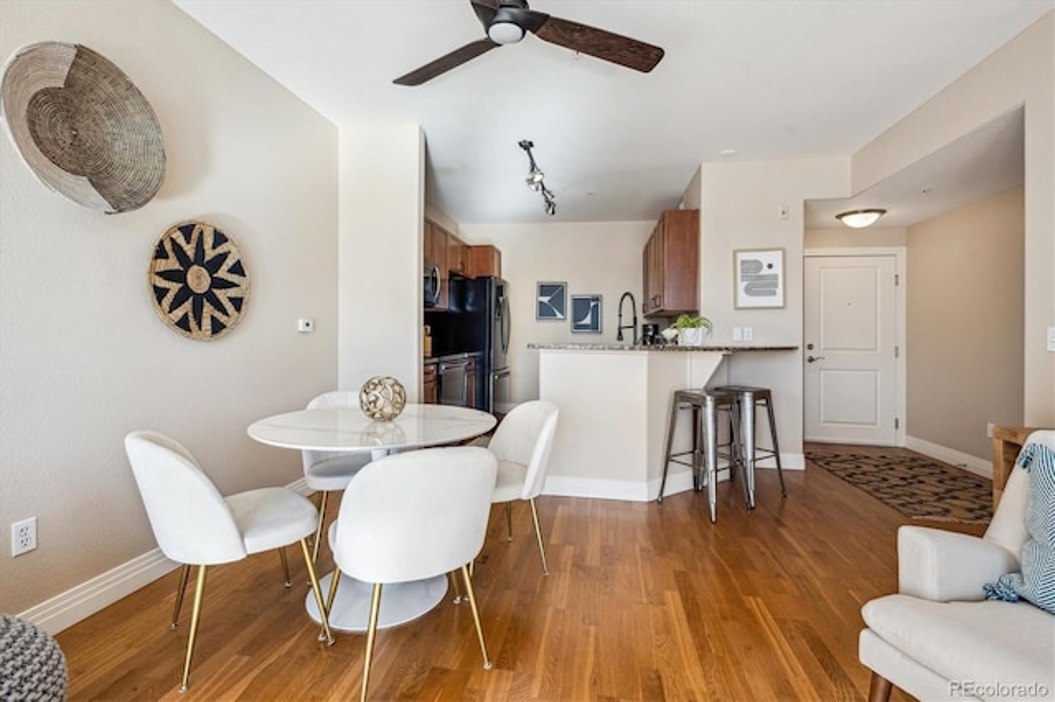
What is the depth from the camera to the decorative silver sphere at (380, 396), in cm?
193.9
